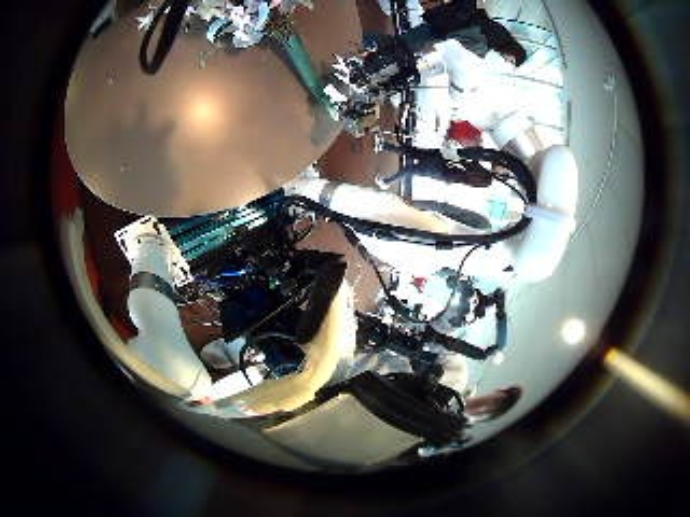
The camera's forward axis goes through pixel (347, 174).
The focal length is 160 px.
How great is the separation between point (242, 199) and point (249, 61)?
10.93 inches

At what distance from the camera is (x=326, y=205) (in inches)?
15.37

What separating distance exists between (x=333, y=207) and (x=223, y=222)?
0.273 m

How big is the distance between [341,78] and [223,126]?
309mm

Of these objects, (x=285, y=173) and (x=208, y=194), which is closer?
(x=208, y=194)

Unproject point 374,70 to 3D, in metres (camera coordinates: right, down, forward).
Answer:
(0.056, -0.222, 0.305)

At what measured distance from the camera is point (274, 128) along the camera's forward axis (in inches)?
12.94

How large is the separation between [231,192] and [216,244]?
0.166 meters

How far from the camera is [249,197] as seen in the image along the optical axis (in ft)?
1.003

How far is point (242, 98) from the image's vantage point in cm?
25.8

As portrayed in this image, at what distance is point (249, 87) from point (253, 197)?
22.4 centimetres

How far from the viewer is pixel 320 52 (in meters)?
0.375

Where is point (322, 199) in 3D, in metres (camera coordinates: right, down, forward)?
(-0.063, 0.061, 0.401)

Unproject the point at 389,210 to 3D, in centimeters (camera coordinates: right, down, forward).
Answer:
(8.1, 6.9, 31.1)

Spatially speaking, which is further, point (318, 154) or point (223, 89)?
point (318, 154)

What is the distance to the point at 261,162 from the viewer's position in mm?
319

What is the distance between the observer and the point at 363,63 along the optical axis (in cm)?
31.1

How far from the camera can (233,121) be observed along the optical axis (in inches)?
10.10

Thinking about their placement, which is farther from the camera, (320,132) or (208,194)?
(320,132)

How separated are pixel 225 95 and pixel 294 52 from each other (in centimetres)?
17.2

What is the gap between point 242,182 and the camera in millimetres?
291
